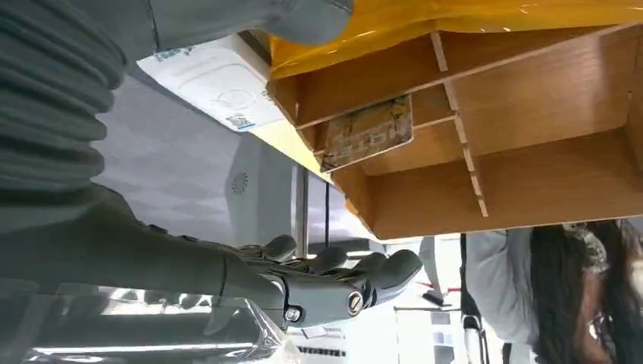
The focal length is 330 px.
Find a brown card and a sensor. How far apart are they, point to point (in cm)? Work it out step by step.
Brown card: at (367, 133), depth: about 17.4 cm
Sensor: at (220, 80), depth: about 24.7 cm
Offset in the image plane: about 11.4 cm
Depth offset = 24.7 - 17.4 = 7.3 cm
Distance = sqrt(offset in the image plane^2 + depth offset^2) = sqrt(11.4^2 + 7.3^2) = 13.5 cm
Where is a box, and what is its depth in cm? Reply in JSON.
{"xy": [531, 151], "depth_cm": 24.4}
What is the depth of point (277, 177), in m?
1.355
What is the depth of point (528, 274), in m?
0.743
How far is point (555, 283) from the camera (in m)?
0.713
